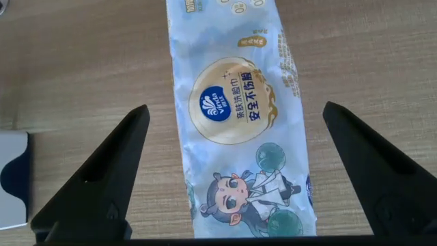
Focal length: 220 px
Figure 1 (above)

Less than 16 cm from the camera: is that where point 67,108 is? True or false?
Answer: False.
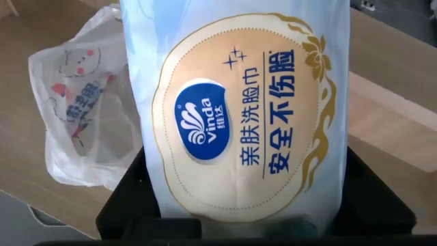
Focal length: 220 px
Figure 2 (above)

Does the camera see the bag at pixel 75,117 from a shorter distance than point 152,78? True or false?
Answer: False.
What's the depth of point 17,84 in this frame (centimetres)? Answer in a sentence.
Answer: The estimated depth of point 17,84 from the camera is 47.5 cm.
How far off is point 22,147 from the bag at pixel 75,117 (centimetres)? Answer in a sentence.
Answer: Point 22,147 lies at a distance from the bag at pixel 75,117 of about 10.3 cm.
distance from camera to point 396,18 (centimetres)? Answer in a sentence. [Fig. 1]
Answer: Along the camera's viewing axis, point 396,18 is 25.6 cm out.
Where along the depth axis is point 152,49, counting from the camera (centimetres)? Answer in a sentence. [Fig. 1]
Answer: Point 152,49 has a depth from the camera of 28.9 cm.
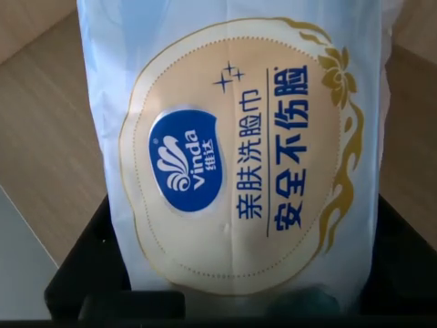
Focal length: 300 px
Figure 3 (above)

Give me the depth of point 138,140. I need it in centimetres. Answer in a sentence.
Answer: Point 138,140 sits 7.0 cm from the camera.
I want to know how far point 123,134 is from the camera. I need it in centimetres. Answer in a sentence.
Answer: Point 123,134 sits 7.1 cm from the camera.
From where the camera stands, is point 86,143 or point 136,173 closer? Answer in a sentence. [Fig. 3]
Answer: Looking at point 86,143 and point 136,173, what sits nearer the lens is point 136,173.
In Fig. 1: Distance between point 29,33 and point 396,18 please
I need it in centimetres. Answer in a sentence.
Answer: The straight-line distance between point 29,33 and point 396,18 is 48.4 cm.
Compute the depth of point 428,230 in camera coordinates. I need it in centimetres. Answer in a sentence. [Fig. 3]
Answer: Along the camera's viewing axis, point 428,230 is 32.0 cm out.
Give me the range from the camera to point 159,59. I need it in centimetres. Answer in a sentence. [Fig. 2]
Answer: The camera is separated from point 159,59 by 6.9 cm.
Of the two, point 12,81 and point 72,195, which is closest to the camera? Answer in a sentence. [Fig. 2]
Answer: Point 12,81 and point 72,195 differ in depth, and the closer of them is point 72,195.
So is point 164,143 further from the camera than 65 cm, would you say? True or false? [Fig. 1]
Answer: False.
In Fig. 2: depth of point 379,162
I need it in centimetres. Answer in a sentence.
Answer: The distance between the lens and point 379,162 is 59.4 cm.
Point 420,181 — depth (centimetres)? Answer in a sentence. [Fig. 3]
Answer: Measured from the camera, point 420,181 is 34.3 cm away.
